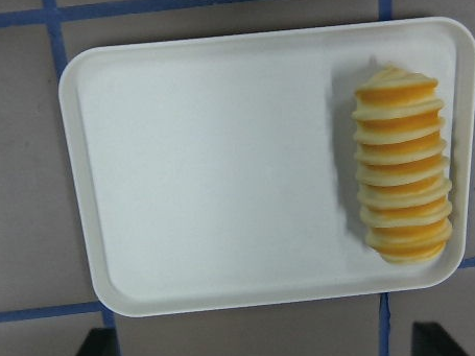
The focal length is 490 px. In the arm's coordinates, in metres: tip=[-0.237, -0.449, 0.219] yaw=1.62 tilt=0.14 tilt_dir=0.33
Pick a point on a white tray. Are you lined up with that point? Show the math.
White tray: pixel (210, 145)
Where the gripper would land: (229, 164)
Offset right in the picture ≈ -0.014 m
Offset up in the picture ≈ 0.016 m
Picture right, in the arm's axes = (cos(yaw), sin(yaw)) = (cos(1.62), sin(1.62)) = (-0.049, 0.999)
Picture up, in the arm's axes = (-sin(yaw), cos(yaw)) = (-0.999, -0.049)
Move = offset right × picture right + offset up × picture up = -0.014 × (-0.049, 0.999) + 0.016 × (-0.999, -0.049) = (-0.015, -0.015) m
Goal = tip + move = (-0.237, -0.449) + (-0.015, -0.015) = (-0.252, -0.464) m
Length of the move = √((-0.015)² + (-0.015)²) = 0.021 m
Lined up (within 0.02 m)? 0.021 ≥ 0.02, so no
